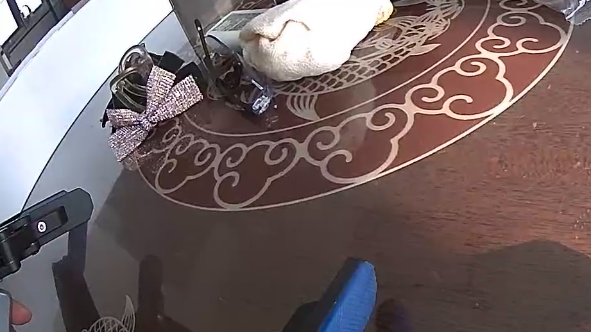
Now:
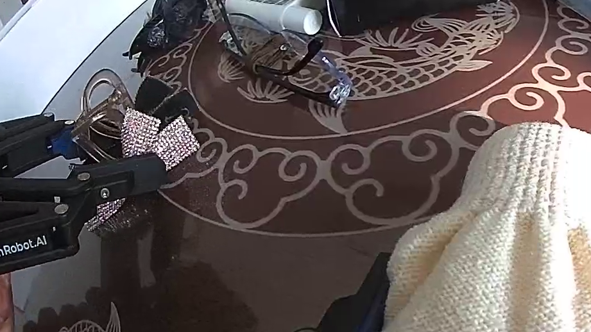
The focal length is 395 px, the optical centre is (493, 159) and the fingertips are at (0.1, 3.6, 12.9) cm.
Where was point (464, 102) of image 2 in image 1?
[417, 79]
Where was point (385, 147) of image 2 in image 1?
[352, 123]
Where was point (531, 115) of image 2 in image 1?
[475, 79]
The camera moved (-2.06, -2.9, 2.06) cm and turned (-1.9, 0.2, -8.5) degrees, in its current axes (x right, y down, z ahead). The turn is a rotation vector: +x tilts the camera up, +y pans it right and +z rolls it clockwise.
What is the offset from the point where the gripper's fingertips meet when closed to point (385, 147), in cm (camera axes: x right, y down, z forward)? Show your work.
Same point in image 1: (352, 123)
Lens distortion: small
Without the rotation = (352, 123) rotated by (1.9, -0.2, 8.5) degrees = (358, 89)
Parallax in y = 89 - 147 = -58 px
Pixels from centre = 89 - 159 = -70 px
Depth = (focal length * move down - pixels from centre * move ahead) / parallax = (395 * (-2.9) - (-70) * 2.06) / (-58) = (-1145.5 - (-144.2)) / (-58) = -1001.3 / (-58) = 17.3 cm
Right of the camera = (x - centre x) * depth / focal length = (385 - 493) * 17.3 / 395 = -4.7 cm
Down from the camera = (y - centre y) * depth / focal length = (147 - 159) * 17.3 / 395 = -0.5 cm
Offset = (right, down, depth) - fingertips = (-4.7, -0.5, 17.3) - (0.1, 3.6, 12.9) = (-4.8, -4.1, 4.4) cm
Between the fingers? no
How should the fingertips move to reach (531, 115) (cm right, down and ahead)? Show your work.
Same point in image 1: (475, 79)
Lens distortion: small
Without the rotation = (475, 79) rotated by (1.9, -0.2, 8.5) degrees = (487, 63)
Parallax in y = 63 - 115 = -52 px
Pixels from centre = 63 - 159 = -96 px
Depth = (focal length * move down - pixels from centre * move ahead) / parallax = (395 * (-2.9) - (-96) * 2.06) / (-52) = (-1145.5 - (-197.76)) / (-52) = -947.74 / (-52) = 18.2 cm
Right of the camera = (x - centre x) * depth / focal length = (531 - 493) * 18.2 / 395 = 1.8 cm
Down from the camera = (y - centre y) * depth / focal length = (115 - 159) * 18.2 / 395 = -2.0 cm
Offset = (right, down, depth) - fingertips = (1.8, -2.0, 18.2) - (0.1, 3.6, 12.9) = (1.7, -5.6, 5.3) cm
Between the fingers? no
